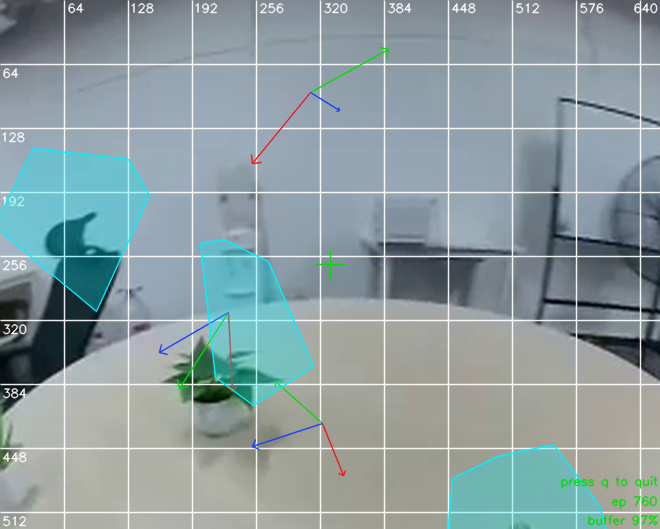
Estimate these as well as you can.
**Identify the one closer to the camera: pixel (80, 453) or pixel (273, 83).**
pixel (80, 453)

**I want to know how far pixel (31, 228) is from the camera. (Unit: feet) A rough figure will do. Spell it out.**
eight feet

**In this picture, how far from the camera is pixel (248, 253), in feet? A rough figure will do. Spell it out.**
eight feet

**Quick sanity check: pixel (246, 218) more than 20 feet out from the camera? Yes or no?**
no

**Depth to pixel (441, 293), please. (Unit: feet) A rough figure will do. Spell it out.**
nine feet

